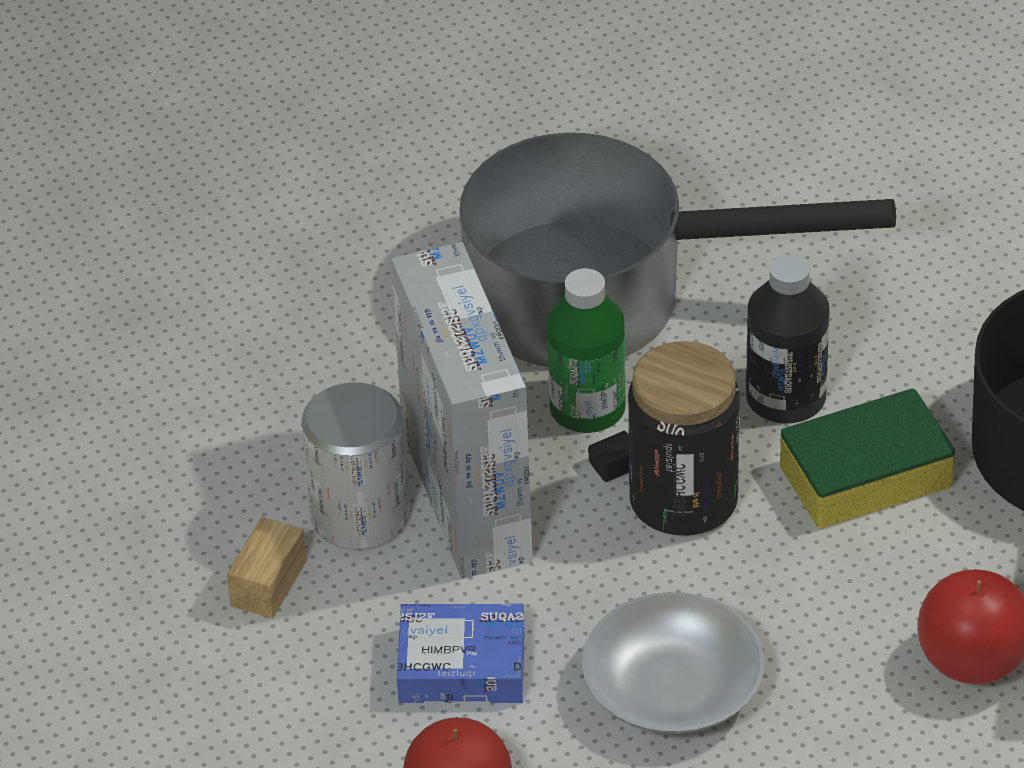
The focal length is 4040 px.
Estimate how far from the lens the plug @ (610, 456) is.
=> 10.0 ft
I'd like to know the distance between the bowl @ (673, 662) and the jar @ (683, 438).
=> 0.5 ft
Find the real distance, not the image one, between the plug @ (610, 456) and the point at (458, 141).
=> 1.3 ft
